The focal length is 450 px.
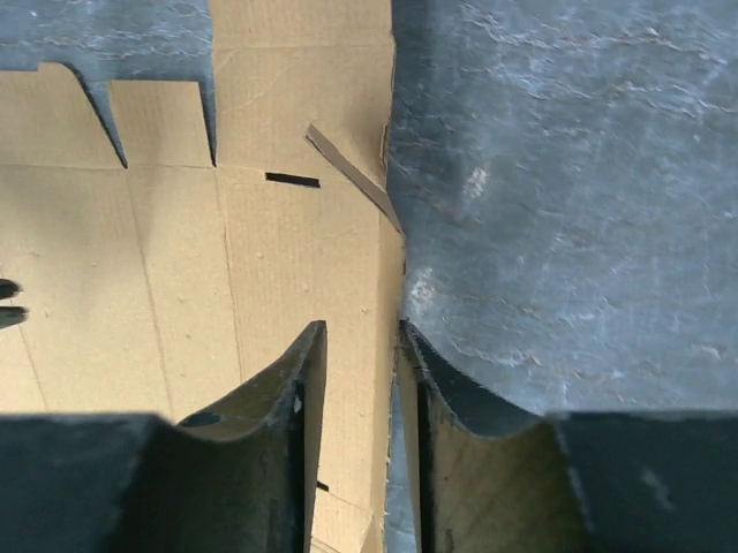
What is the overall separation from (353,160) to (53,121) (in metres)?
0.147

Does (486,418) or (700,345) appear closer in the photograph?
(486,418)

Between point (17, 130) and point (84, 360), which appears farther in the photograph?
point (84, 360)

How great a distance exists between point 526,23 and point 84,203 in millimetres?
222

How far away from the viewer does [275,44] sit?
189mm

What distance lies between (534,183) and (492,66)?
53 mm

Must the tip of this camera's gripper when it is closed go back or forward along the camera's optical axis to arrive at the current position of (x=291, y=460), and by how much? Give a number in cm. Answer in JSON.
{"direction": "back", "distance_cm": 7.6}

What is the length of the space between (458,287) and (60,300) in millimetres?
224

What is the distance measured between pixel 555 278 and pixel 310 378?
15.4 centimetres

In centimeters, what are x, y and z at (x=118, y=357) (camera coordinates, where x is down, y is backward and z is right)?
(4.9, -26.9, -15.0)

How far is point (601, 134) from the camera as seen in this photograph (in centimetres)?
18.7

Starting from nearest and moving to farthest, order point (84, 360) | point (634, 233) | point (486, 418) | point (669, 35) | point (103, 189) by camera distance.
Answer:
point (486, 418)
point (669, 35)
point (634, 233)
point (103, 189)
point (84, 360)

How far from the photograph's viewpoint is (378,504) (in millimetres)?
282

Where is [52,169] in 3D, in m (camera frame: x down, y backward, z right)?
(-0.054, -0.223, -0.157)

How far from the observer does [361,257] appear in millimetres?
215

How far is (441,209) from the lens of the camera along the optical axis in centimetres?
20.9

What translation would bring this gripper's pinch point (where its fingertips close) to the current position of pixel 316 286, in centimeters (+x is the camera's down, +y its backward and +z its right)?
(-1.4, -7.7, -2.3)

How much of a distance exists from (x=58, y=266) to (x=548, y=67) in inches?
10.44

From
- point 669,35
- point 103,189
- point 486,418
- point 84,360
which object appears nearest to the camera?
point 486,418

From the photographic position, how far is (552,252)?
0.210 m

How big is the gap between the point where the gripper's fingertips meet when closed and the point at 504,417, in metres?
0.080

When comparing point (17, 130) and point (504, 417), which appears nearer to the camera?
point (504, 417)

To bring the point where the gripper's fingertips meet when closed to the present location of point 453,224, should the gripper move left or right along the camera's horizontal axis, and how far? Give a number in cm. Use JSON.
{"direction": "right", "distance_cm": 4.3}

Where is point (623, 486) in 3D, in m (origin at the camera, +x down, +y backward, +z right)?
(0.014, -0.031, 0.018)

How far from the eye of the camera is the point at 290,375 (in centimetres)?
9.8

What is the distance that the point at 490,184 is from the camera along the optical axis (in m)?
0.202

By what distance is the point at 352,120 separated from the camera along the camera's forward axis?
192mm
